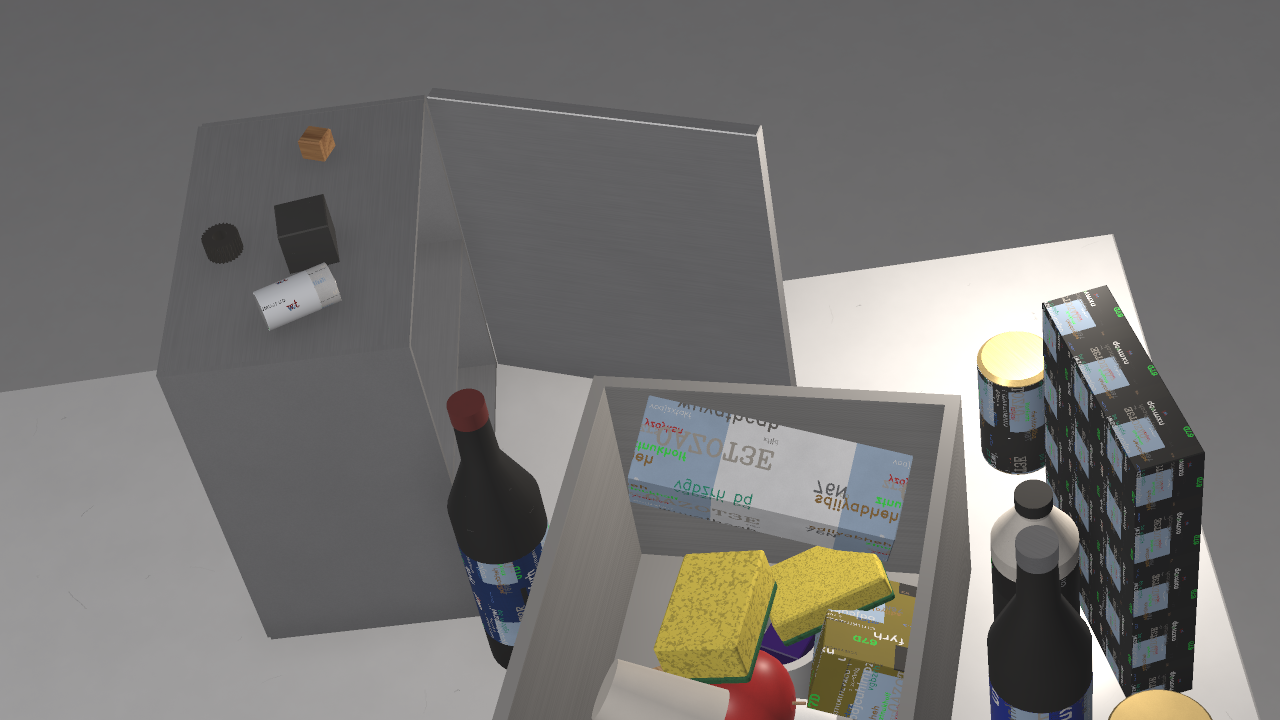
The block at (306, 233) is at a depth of 179 centimetres.
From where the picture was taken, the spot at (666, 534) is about 197 centimetres away.
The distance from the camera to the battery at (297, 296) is 176 centimetres.
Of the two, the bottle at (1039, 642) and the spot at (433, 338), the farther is the spot at (433, 338).
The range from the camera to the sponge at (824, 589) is 178 centimetres.
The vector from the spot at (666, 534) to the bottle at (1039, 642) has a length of 45 centimetres.
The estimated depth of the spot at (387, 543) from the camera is 191 centimetres.
